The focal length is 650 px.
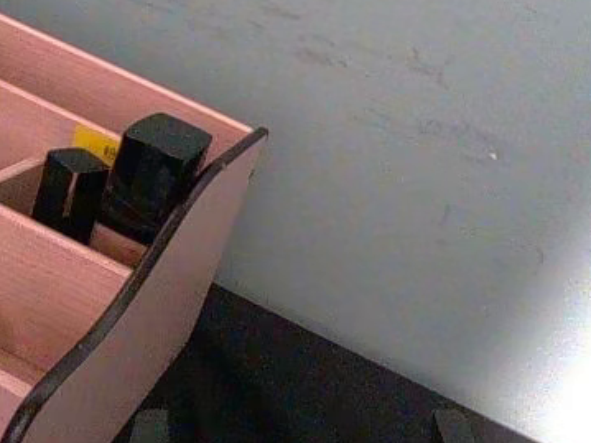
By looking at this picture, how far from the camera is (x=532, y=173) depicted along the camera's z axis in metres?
0.38

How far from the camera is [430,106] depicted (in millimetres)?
383

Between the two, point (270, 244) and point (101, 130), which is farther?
point (270, 244)

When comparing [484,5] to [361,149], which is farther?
[361,149]

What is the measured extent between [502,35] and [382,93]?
73 millimetres

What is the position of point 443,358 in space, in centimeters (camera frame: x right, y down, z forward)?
(9.9, 9.2, 43.7)

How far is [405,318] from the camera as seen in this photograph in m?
0.43

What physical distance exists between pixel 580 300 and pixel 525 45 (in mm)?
158

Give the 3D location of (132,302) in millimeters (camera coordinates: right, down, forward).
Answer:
(-56, 28, 222)

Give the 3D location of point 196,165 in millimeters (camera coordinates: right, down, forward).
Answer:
(-39, -22, 255)

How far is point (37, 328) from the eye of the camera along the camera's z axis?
0.25 m

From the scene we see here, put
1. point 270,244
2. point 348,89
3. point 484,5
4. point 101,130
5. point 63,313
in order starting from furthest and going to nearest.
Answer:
point 270,244 → point 348,89 → point 484,5 → point 101,130 → point 63,313

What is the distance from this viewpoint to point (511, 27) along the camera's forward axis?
358mm

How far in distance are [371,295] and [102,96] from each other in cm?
21.4

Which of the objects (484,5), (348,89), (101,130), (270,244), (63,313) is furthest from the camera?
(270,244)

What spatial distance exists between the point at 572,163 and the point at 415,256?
10.7cm

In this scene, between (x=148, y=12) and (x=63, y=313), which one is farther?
(x=148, y=12)

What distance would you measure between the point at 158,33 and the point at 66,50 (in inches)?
3.55

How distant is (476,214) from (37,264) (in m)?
0.26

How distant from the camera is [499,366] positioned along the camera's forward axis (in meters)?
0.43

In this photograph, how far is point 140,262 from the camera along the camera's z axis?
22.8cm

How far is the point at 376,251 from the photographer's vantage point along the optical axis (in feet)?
1.39

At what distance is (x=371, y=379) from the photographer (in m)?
0.41
